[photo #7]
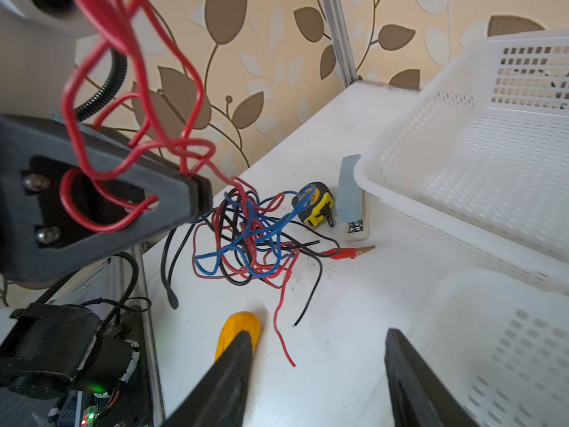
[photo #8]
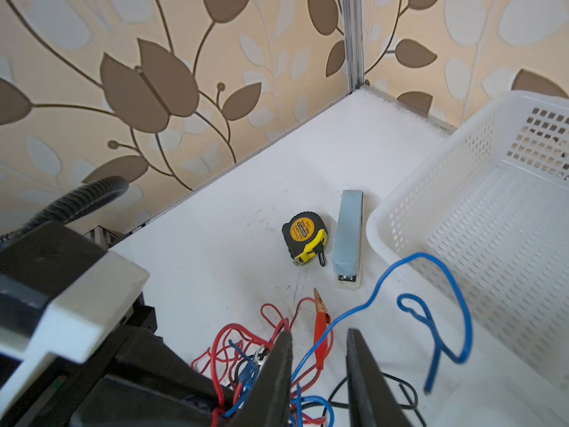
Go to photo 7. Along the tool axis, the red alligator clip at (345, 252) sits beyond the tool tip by 23.1cm.
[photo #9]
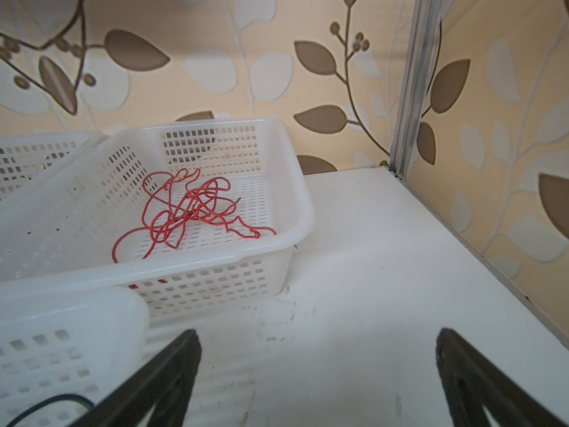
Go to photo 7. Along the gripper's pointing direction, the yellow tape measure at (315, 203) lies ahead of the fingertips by 29.9cm.
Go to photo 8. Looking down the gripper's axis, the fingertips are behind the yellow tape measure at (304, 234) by 25.9cm.
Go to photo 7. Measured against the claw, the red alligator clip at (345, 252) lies right.
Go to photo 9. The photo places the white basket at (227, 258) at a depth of 16.2cm.
